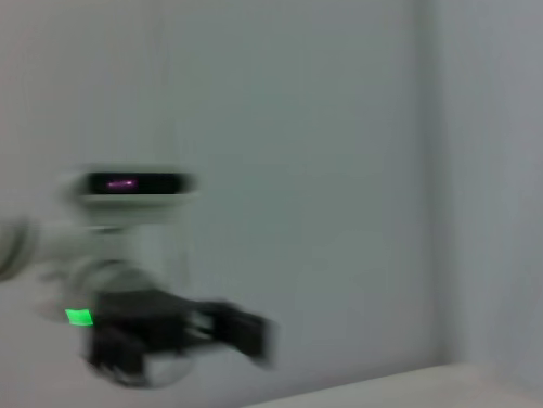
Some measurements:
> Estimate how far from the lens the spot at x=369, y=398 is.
80.6 cm
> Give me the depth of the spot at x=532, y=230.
70.2 cm
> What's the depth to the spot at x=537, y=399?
73.9 cm
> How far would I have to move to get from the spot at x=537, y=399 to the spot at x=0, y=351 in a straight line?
59.4 cm
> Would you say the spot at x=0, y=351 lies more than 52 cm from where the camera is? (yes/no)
yes
